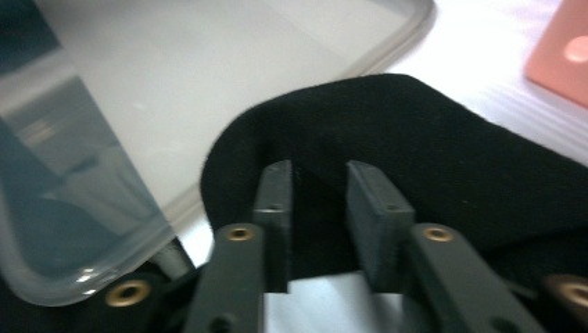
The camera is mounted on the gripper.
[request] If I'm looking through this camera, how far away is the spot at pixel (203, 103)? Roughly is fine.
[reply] The spot at pixel (203, 103) sits about 15 cm away.
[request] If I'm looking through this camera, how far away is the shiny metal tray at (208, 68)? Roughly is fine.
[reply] The shiny metal tray at (208, 68) sits about 16 cm away.
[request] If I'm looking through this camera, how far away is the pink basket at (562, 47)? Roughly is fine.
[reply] The pink basket at (562, 47) sits about 11 cm away.
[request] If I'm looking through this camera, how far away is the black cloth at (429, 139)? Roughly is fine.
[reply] The black cloth at (429, 139) sits about 10 cm away.
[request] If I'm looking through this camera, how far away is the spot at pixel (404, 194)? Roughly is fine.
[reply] The spot at pixel (404, 194) sits about 9 cm away.
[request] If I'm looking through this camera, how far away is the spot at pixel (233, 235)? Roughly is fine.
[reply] The spot at pixel (233, 235) sits about 7 cm away.
